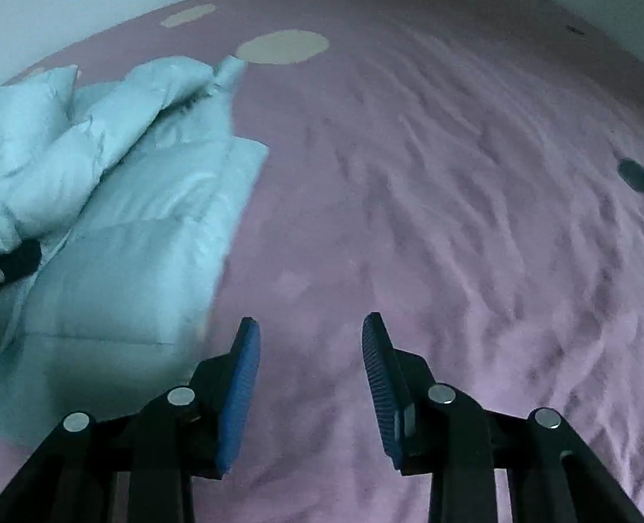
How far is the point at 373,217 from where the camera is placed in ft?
0.665

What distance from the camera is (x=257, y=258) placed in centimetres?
19.5

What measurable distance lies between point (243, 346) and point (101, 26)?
784 mm

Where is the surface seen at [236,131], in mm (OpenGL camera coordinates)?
(-65, 99, -261)

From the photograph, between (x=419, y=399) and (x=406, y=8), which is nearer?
(x=419, y=399)

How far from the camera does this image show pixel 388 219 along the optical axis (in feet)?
0.657

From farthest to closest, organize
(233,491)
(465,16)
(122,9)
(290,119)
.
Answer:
(122,9) → (465,16) → (290,119) → (233,491)

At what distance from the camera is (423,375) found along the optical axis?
86 mm

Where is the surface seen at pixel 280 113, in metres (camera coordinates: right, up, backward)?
(-0.032, 0.115, -0.267)

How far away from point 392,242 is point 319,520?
14.0cm

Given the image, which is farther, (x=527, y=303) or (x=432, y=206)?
(x=432, y=206)

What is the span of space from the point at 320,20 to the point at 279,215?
32.4cm

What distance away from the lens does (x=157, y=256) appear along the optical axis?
0.598ft

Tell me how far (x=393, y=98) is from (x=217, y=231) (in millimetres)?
175

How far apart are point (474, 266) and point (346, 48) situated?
10.69 inches

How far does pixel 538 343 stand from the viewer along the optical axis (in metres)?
0.150

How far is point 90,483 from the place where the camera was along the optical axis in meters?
0.051

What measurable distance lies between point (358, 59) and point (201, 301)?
0.885ft

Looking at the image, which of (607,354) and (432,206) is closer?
(607,354)

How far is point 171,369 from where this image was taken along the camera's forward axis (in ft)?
0.511

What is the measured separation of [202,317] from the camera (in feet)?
0.577

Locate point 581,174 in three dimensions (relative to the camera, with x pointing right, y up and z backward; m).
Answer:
(0.186, 0.058, -0.206)

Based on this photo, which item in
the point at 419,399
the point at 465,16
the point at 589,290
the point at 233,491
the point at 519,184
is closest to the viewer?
the point at 419,399
